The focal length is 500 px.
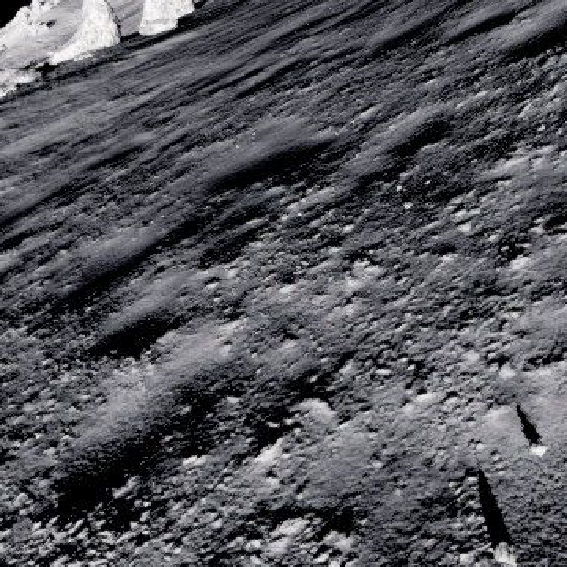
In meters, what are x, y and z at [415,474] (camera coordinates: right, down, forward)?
(0.44, 0.64, 1.62)

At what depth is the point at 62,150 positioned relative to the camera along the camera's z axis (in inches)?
396

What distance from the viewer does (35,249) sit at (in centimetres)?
588

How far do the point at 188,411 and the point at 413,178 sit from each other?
1.90 metres

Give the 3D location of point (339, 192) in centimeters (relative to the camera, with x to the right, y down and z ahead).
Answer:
(39, -61, 342)

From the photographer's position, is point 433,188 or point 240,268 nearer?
point 433,188

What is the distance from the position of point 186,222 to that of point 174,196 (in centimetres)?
82

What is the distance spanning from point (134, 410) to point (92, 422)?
0.28 m

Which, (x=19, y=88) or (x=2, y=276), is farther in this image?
(x=19, y=88)

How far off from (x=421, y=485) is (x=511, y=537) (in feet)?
1.02

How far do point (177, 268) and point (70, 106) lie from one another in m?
11.8

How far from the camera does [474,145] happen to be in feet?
9.97

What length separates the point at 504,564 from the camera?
1304mm

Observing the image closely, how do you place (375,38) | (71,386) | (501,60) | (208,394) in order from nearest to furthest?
(208,394) → (71,386) → (501,60) → (375,38)

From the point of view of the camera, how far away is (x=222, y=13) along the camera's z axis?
20.1m

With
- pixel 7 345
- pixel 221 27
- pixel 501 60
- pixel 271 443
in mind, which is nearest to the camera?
pixel 271 443

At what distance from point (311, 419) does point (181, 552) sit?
67 centimetres

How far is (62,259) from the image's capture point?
516 cm

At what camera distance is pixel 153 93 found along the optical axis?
1064 cm

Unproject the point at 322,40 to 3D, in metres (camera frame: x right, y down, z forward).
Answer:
(0.59, -3.54, 7.44)

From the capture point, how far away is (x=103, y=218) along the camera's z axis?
558cm

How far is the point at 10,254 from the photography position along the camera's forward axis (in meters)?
6.17
